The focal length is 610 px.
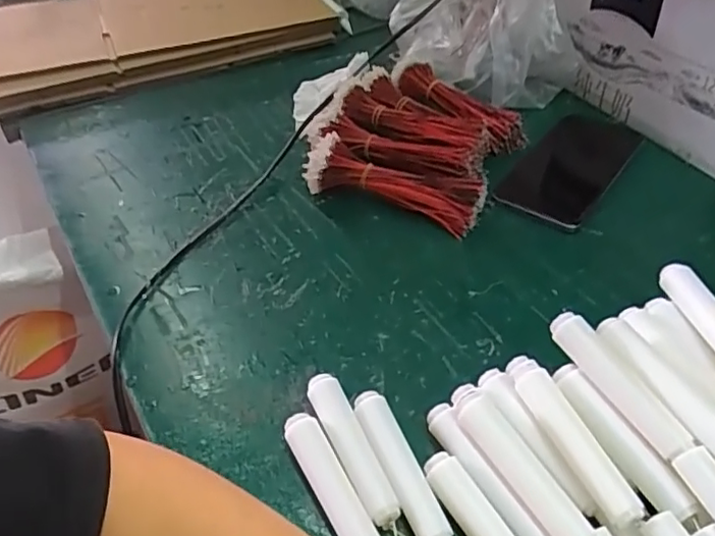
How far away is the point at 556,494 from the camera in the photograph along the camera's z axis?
299 millimetres

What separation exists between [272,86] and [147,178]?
0.174m

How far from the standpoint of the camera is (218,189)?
1.712 feet

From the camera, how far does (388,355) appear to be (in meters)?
0.394

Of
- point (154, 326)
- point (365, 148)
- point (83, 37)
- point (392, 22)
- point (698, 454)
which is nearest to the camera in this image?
point (698, 454)

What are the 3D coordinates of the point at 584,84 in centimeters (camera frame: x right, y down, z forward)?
(21.2, -17.3, 58.5)

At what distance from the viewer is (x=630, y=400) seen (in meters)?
0.319

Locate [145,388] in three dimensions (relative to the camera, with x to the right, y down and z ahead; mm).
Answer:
(-133, 75, 378)

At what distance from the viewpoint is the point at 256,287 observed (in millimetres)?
442

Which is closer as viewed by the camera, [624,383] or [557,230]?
[624,383]

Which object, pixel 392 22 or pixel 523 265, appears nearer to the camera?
pixel 523 265

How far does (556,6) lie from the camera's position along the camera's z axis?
537 millimetres

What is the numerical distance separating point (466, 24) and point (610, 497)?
0.427 meters

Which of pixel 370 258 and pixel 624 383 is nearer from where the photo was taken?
pixel 624 383

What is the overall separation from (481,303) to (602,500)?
0.527 ft

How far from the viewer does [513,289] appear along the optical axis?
1.416 ft

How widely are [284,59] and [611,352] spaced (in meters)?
0.484

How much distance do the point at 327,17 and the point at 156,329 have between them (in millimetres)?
423

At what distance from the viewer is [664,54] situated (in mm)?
502

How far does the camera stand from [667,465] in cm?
29.9

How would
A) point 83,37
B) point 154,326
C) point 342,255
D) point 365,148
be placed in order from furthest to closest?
1. point 83,37
2. point 365,148
3. point 342,255
4. point 154,326

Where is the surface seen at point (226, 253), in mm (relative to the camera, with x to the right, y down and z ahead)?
(-101, -11, 468)

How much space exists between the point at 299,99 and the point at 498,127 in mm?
199
